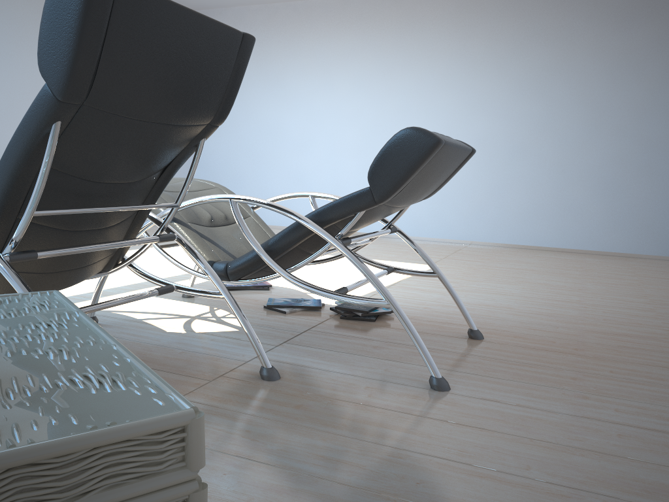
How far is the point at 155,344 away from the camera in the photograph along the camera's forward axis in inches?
100

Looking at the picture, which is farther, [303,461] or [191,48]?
[191,48]

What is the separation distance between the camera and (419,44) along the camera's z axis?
6.85 meters

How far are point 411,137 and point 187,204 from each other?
39.9 inches

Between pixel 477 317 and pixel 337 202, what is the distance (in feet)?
4.54

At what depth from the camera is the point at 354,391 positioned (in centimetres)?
208

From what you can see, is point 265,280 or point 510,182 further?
point 510,182

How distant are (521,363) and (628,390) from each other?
0.43 meters

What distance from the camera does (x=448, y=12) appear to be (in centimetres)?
668

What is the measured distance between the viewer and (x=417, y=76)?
22.6 ft

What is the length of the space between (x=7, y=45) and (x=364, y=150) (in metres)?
3.96

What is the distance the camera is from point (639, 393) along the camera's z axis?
217cm

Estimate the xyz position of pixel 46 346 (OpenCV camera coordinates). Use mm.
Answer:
(-422, 140, 847)

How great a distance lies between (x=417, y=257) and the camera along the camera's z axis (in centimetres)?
561

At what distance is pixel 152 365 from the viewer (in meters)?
2.27

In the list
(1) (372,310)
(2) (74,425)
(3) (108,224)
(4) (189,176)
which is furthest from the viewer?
(1) (372,310)

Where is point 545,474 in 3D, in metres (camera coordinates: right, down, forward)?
(0.56, 0.59, 1.54)

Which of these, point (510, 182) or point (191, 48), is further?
point (510, 182)

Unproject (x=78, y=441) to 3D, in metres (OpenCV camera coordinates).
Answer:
(-0.25, 0.18, 0.56)

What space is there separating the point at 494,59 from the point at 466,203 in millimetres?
1649

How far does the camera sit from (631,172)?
20.1ft

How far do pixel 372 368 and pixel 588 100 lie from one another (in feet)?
16.7

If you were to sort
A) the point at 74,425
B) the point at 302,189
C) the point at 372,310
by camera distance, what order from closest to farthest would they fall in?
1. the point at 74,425
2. the point at 372,310
3. the point at 302,189
